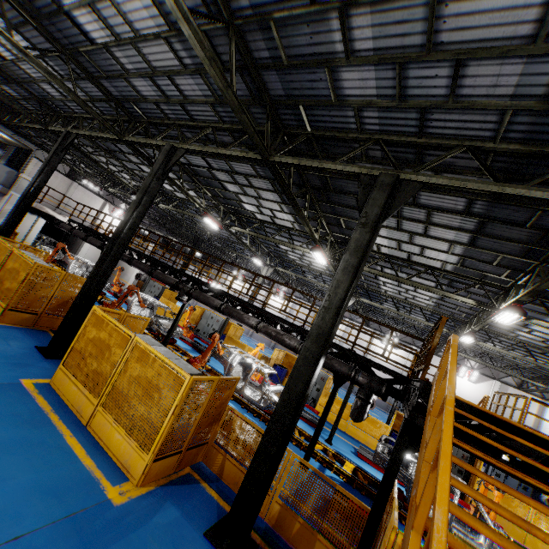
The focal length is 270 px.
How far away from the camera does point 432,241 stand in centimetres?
1034

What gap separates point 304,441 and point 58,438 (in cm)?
819

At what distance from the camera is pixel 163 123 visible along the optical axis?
35.3ft

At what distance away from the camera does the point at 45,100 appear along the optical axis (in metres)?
14.7

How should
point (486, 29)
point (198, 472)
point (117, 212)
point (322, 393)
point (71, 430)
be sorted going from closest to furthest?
point (486, 29) → point (71, 430) → point (198, 472) → point (322, 393) → point (117, 212)

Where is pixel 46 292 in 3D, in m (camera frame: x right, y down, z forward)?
(-8.33, 0.67, 10.04)

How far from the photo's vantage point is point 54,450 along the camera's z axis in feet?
17.2

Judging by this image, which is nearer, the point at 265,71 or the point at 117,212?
the point at 265,71

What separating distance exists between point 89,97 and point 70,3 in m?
5.21

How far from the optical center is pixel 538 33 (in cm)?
384

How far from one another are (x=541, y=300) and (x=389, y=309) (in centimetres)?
949

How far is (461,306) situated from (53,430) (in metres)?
18.1

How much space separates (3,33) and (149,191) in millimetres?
5762

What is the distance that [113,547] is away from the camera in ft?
13.3

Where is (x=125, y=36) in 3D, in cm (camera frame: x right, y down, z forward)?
(-407, -651, 750)

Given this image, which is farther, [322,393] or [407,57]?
[322,393]

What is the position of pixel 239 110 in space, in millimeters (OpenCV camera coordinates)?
(-823, -3890, 6500)

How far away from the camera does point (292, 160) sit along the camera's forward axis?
7527 mm

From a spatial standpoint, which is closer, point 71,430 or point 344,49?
point 344,49

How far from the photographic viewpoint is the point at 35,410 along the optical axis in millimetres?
6023

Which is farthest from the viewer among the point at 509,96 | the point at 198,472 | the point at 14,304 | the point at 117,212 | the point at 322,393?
the point at 117,212

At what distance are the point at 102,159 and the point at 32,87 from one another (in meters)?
6.81

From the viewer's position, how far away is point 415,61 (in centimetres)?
487
